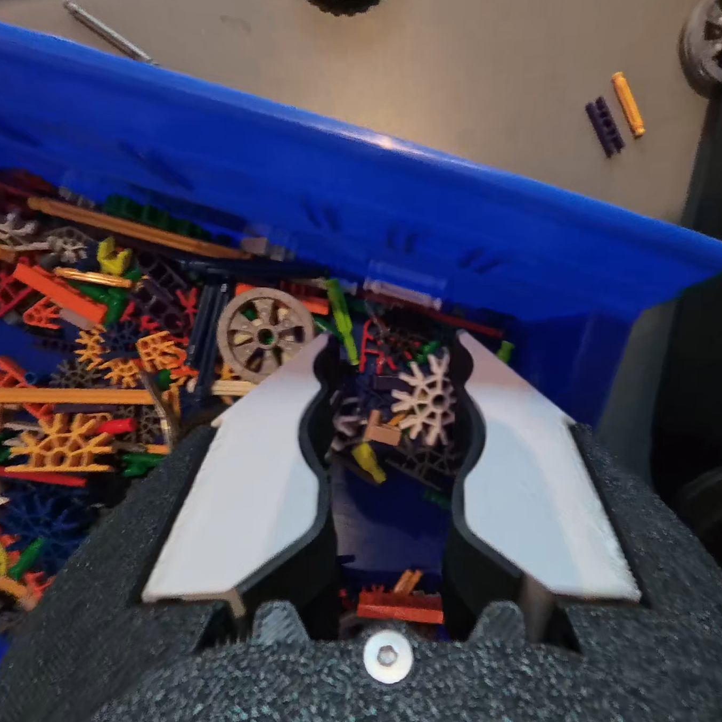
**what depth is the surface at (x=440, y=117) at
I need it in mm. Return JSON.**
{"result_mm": 180}

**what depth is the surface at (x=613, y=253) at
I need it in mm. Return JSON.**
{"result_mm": 91}

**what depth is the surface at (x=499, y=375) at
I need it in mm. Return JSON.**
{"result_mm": 107}

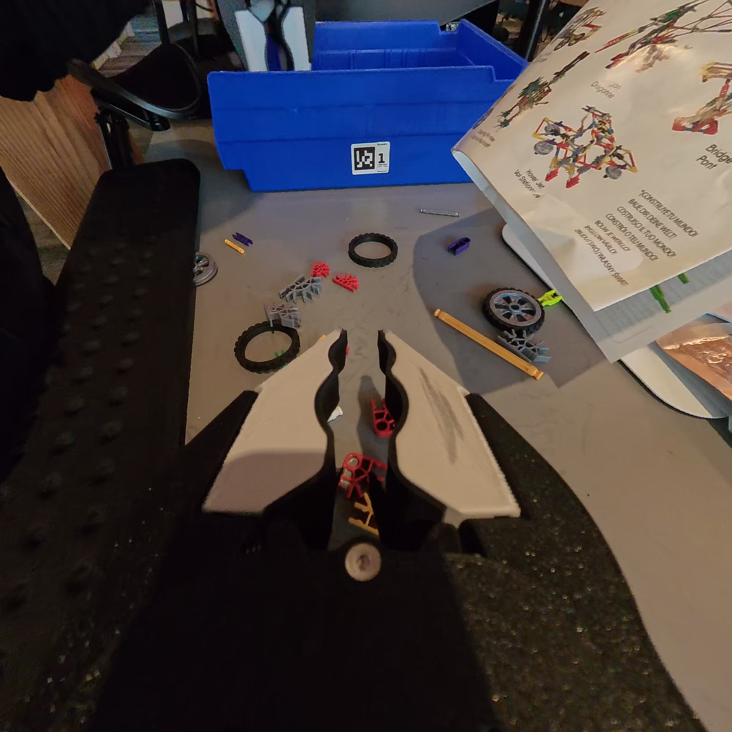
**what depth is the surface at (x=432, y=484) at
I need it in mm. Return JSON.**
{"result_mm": 68}

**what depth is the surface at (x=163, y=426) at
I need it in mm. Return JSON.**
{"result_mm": 171}

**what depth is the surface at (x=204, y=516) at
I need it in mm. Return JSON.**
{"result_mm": 62}

